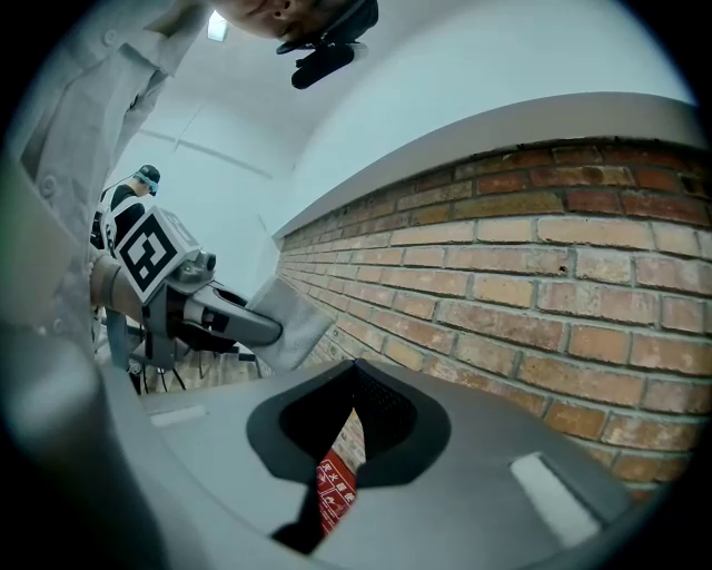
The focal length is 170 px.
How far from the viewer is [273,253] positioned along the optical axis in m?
1.718

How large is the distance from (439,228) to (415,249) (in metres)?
0.080

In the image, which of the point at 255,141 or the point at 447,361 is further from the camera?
the point at 255,141

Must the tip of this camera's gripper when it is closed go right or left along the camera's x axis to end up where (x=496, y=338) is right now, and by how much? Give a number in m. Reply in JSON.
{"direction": "right", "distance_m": 0.250}

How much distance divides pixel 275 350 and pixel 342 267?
0.514m

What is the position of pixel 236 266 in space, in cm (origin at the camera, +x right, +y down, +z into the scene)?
(-124.2, -15.4, 152.4)

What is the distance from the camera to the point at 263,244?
1.662 meters

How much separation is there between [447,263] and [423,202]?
0.199 m

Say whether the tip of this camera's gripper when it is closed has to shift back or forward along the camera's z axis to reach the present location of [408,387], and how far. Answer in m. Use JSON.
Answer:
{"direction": "back", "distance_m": 0.038}

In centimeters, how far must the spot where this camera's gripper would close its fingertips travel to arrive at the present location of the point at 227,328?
12.9

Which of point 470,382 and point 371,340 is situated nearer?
point 470,382

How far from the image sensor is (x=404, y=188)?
1.610 feet

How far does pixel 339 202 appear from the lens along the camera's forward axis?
679 mm

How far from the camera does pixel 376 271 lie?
512mm

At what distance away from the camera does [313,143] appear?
4.506 ft

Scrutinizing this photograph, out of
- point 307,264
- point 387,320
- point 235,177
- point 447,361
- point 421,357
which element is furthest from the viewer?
point 235,177

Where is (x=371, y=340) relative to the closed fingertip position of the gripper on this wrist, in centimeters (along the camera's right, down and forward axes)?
(4.9, 11.4, 35.4)

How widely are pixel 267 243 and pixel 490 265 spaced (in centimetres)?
191.2

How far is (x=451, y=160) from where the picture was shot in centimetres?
32.0

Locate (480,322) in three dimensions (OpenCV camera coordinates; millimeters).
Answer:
(227, 75, 262)

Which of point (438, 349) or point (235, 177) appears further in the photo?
point (235, 177)

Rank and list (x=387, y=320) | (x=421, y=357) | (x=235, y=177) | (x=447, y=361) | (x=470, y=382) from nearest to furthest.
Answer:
(x=470, y=382), (x=447, y=361), (x=421, y=357), (x=387, y=320), (x=235, y=177)

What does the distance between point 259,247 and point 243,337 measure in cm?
179.7

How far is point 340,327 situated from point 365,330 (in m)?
0.127

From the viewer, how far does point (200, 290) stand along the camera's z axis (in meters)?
0.145

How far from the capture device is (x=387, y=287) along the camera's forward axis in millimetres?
465

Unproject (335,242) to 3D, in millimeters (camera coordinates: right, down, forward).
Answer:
(-98, -185, 774)
